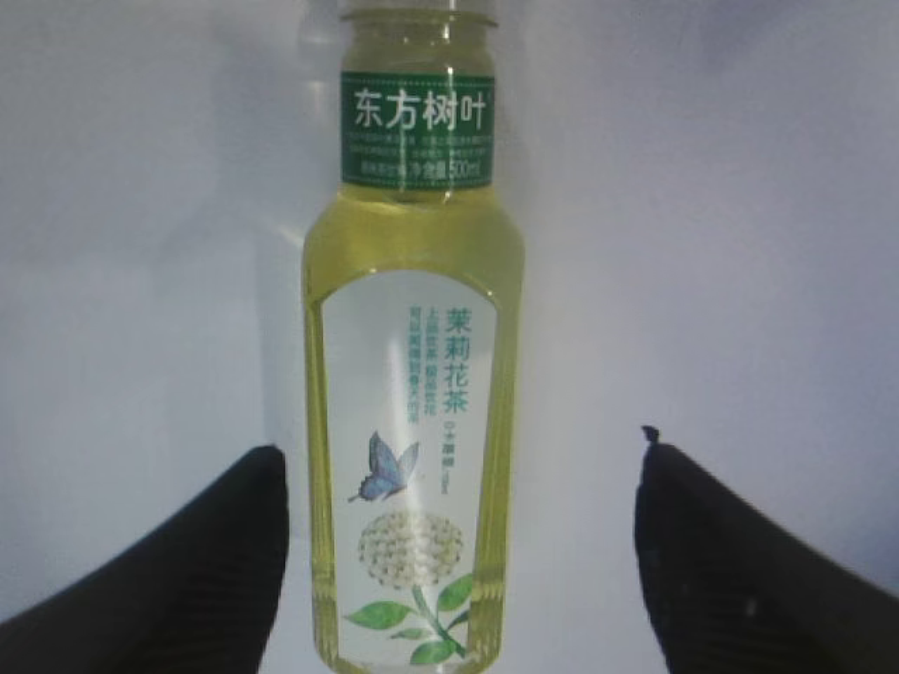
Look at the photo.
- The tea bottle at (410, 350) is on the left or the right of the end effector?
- left
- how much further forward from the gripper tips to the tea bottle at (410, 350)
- 5.3 cm
